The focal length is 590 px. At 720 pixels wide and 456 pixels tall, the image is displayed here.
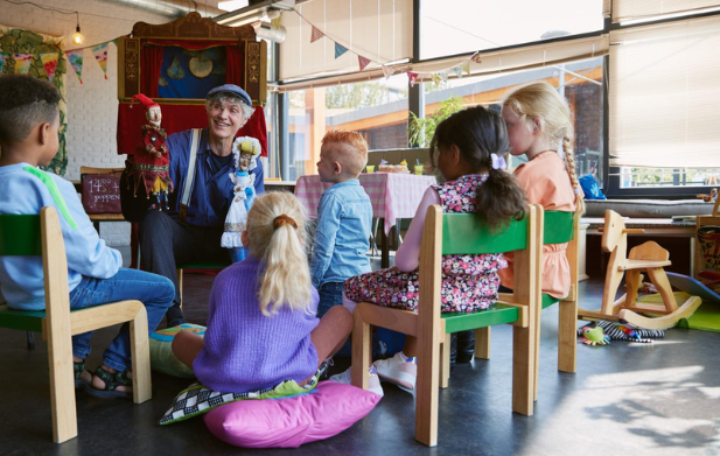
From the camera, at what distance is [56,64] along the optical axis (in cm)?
775

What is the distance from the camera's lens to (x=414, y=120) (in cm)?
758

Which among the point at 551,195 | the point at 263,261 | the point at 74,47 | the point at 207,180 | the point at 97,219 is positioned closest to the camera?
the point at 263,261

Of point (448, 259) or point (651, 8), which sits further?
point (651, 8)

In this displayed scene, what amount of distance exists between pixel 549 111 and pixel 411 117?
577cm

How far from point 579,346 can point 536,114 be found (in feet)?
3.53

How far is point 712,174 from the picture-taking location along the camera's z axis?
545 centimetres

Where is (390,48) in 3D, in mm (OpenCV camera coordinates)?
(405, -2388, 7904)

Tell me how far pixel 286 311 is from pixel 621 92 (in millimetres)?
5275

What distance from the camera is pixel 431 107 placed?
7.95 metres

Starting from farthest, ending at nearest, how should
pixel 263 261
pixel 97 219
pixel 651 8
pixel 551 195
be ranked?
pixel 651 8
pixel 97 219
pixel 551 195
pixel 263 261

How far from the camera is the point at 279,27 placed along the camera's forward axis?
8388mm

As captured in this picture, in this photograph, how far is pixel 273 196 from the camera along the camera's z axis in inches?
63.9

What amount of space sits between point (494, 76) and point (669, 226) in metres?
3.35

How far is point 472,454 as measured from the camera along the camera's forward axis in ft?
4.83

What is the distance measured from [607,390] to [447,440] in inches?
29.3

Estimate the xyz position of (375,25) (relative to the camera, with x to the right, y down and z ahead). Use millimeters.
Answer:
(207, -2748, 8056)

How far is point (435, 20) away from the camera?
7.49 metres

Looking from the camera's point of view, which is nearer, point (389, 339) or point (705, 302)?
point (389, 339)

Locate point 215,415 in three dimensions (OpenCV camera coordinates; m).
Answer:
(-0.36, 0.47, 1.49)

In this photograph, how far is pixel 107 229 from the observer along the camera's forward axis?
26.2 feet

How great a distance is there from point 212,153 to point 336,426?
1.60 meters
